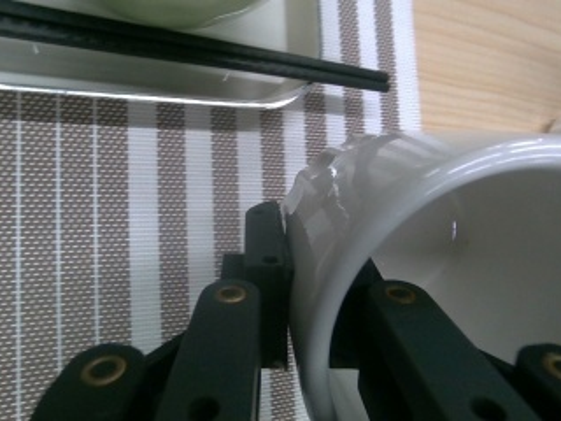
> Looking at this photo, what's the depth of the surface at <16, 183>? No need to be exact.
I'd say 129 mm.
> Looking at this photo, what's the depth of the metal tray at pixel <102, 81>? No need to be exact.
141 mm.
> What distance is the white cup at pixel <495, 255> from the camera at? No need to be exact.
Its depth is about 142 mm.
